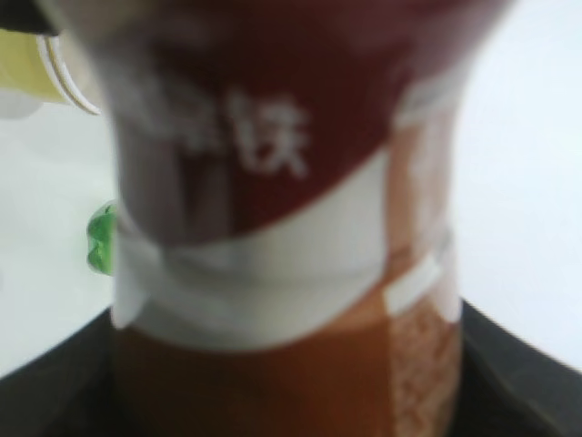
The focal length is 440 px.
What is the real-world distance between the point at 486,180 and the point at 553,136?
0.237 ft

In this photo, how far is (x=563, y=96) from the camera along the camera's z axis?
0.42m

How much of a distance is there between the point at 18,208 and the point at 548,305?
478 mm

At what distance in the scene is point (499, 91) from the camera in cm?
41.9

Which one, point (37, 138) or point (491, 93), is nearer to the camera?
point (37, 138)

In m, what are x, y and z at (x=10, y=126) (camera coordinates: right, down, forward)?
(-0.176, -0.047, 0.281)

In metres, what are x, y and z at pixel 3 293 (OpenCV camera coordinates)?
(-0.186, 0.059, 0.288)

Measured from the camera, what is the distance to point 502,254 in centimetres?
44.8

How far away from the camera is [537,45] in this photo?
16.41 inches

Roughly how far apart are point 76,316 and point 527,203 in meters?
0.42

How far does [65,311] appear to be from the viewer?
1.140 feet

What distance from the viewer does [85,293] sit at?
0.37 m

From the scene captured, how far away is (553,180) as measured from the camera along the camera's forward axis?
430 mm

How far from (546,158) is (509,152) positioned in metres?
0.03

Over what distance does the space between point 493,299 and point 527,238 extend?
2.73 inches

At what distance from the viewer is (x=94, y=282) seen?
0.38m

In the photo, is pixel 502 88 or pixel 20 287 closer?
pixel 20 287

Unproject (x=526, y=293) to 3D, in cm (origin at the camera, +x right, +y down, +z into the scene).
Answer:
(23.5, 9.2, 45.3)

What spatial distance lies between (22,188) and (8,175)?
14 mm

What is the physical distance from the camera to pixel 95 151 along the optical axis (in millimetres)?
359

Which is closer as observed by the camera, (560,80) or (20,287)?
(20,287)
